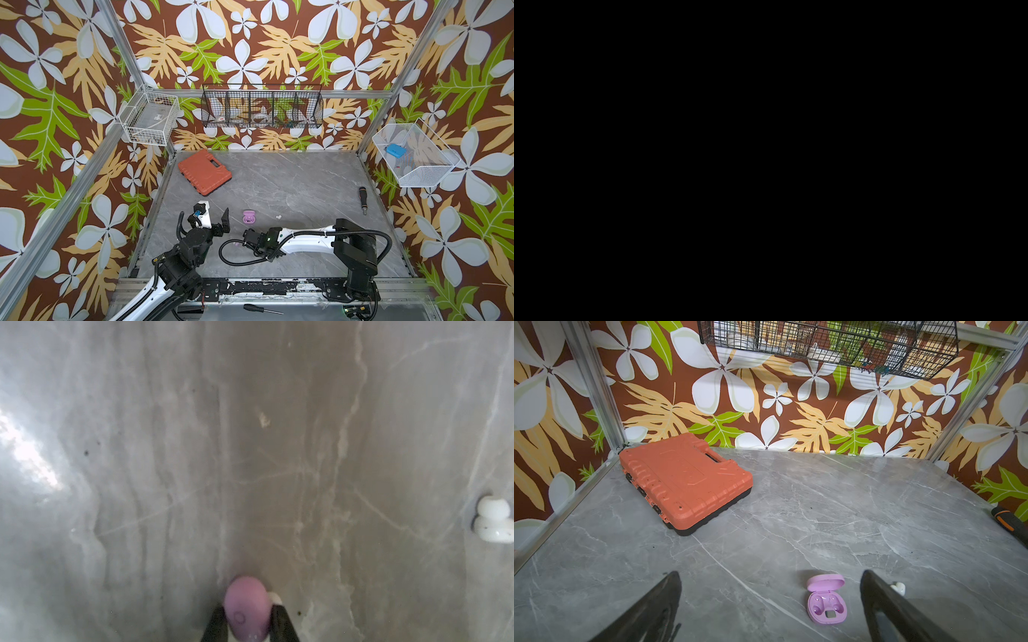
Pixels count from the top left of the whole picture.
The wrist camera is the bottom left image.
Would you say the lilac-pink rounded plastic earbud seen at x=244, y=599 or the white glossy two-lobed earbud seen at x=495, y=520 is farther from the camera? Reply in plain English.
The white glossy two-lobed earbud, by depth.
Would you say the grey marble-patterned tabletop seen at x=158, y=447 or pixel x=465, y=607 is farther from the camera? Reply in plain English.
Pixel x=465, y=607, by depth.
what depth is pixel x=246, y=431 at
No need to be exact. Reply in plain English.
The camera is 3 in from pixel x=246, y=431.
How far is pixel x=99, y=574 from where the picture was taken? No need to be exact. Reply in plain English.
Close to 3 in.
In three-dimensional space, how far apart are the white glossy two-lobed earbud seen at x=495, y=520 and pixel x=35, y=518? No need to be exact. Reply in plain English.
That's roughly 8 in.
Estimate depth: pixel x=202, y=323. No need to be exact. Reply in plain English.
3 in, roughly.
